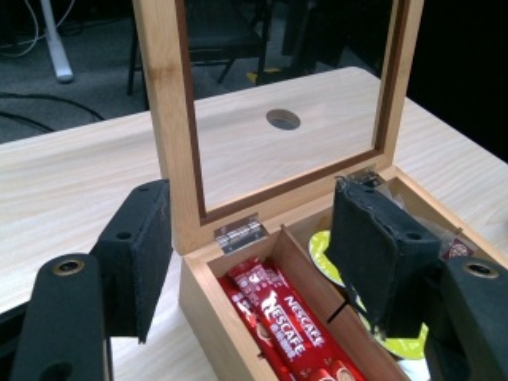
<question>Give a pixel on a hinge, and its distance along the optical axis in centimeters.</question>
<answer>[242, 232], 25.3 centimeters</answer>
